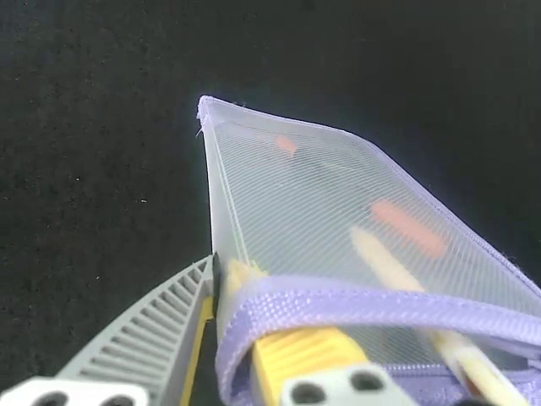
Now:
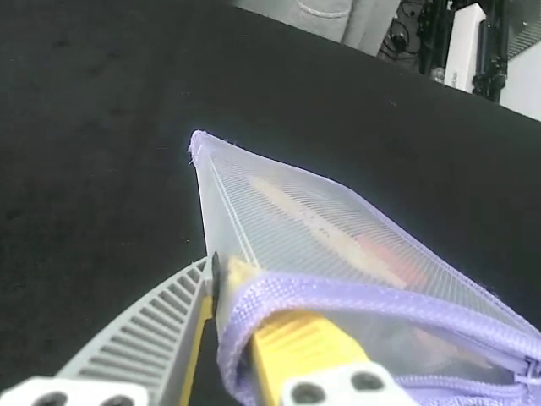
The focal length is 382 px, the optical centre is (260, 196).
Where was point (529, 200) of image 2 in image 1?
[473, 40]
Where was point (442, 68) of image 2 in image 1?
out of view
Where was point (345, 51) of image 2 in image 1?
out of view
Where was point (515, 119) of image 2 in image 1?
out of view
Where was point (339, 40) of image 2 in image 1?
out of view
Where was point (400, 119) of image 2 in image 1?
out of view
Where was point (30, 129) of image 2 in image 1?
out of view
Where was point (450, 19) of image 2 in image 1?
out of view
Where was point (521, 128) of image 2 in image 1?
out of view
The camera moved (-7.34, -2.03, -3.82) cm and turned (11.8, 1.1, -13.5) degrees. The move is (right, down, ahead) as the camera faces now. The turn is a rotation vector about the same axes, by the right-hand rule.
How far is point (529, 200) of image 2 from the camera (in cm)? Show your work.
Same point in image 1: (473, 40)
Lens distortion: small
With the camera's turn undone = (473, 40) rotated by (-11.8, -1.1, 13.5) degrees = (474, 175)
Parallax in x = 474 − 529 = -55 px
Pixels from centre = 474 − 260 = 214 px
Depth = (focal length × move right − pixels from centre × move ahead) / parallax = (382 × (-7.34) − 214 × (-3.82)) / (-55) = (-2803.88 − (-817.48)) / (-55) = -1986.4 / (-55) = 36.1 cm
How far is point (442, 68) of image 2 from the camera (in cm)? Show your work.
Same point in image 1: out of view, so can't triangulate
Depth by eye ≈ 107.8 cm
